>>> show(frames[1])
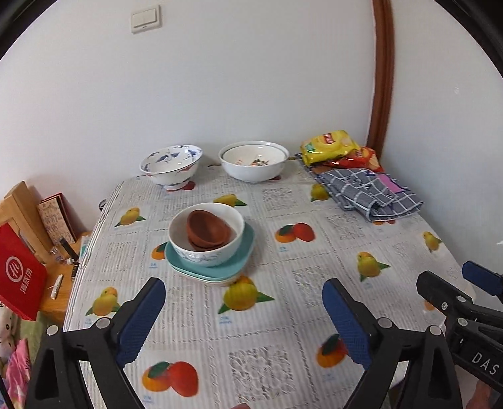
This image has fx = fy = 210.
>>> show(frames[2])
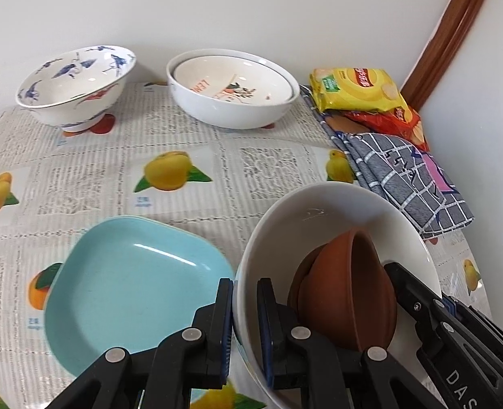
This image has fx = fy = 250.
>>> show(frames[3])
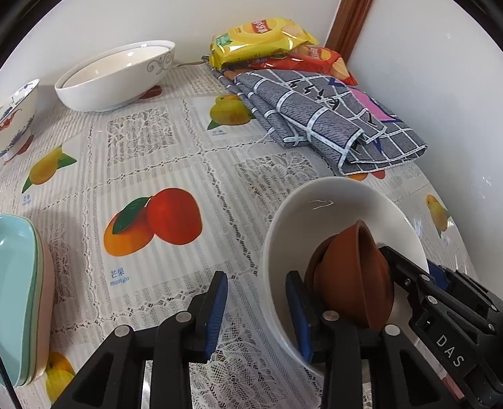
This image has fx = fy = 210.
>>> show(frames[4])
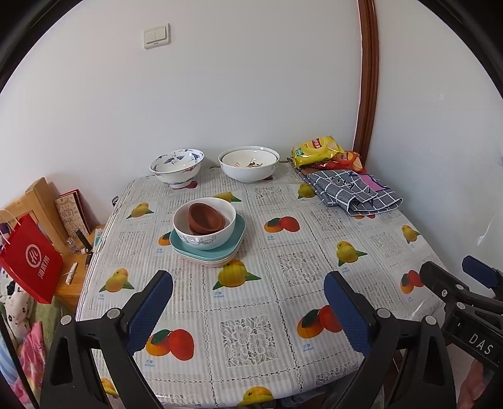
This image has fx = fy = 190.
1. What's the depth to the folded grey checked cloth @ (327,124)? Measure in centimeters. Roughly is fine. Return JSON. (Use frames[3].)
{"estimate_cm": 18}
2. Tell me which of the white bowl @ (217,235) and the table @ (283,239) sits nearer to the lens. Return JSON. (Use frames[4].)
{"estimate": "white bowl"}
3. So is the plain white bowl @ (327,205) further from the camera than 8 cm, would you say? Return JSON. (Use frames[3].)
{"estimate": true}
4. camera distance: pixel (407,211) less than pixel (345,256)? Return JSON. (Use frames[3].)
{"estimate": false}
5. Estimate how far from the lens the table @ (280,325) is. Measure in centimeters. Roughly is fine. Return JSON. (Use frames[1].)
{"estimate_cm": 26}
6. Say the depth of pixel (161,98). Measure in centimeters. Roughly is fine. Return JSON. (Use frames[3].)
{"estimate_cm": 25}
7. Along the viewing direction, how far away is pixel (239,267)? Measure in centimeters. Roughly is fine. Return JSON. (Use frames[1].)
{"estimate_cm": 30}
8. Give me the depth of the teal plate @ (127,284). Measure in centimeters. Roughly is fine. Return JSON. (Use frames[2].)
{"estimate_cm": 19}
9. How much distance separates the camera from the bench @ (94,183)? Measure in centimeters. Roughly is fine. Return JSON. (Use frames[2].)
{"estimate_cm": 24}
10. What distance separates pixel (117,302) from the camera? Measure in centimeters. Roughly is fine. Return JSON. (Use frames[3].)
{"estimate_cm": 11}
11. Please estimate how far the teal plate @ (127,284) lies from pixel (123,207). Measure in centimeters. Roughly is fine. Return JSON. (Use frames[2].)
{"estimate_cm": 9}
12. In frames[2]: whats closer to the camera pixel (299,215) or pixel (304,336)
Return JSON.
{"estimate": "pixel (304,336)"}
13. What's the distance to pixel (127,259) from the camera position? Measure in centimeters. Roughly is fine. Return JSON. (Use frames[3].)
{"estimate_cm": 13}
